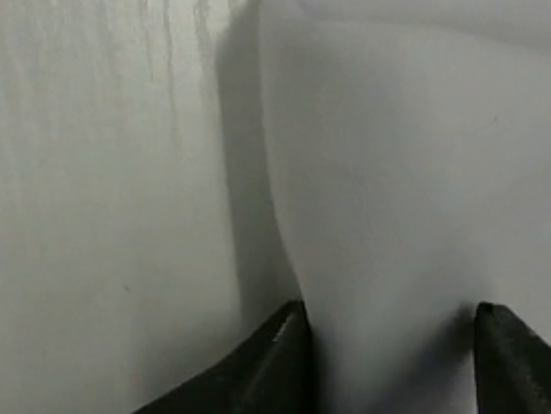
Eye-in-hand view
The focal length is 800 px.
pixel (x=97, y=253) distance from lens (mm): 138
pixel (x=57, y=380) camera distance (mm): 139
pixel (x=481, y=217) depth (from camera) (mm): 153
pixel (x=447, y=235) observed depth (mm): 150
